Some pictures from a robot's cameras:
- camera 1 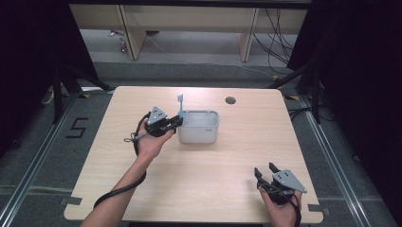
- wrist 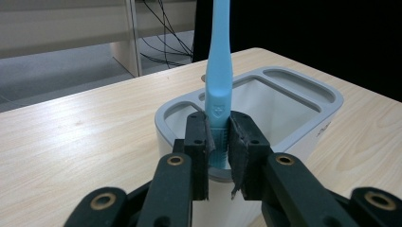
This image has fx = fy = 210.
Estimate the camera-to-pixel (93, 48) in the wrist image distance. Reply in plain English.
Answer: Pixel (93, 48) in the wrist image appears at a camera distance of 226.2 cm.
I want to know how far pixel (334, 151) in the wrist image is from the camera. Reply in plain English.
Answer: Relative to the camera, pixel (334, 151) in the wrist image sits at a depth of 27.8 cm.
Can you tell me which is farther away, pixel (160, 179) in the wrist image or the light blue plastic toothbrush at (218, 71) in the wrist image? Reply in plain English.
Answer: For pixel (160, 179) in the wrist image versus the light blue plastic toothbrush at (218, 71) in the wrist image, the deeper object is the light blue plastic toothbrush at (218, 71) in the wrist image.
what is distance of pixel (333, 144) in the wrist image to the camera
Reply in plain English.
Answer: Pixel (333, 144) in the wrist image is at a depth of 29.1 cm.
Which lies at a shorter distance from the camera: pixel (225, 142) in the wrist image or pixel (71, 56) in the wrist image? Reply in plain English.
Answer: Of pixel (225, 142) in the wrist image and pixel (71, 56) in the wrist image, the shallower in depth is pixel (225, 142) in the wrist image.
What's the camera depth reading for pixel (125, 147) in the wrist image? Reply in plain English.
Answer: Relative to the camera, pixel (125, 147) in the wrist image sits at a depth of 25.7 cm.
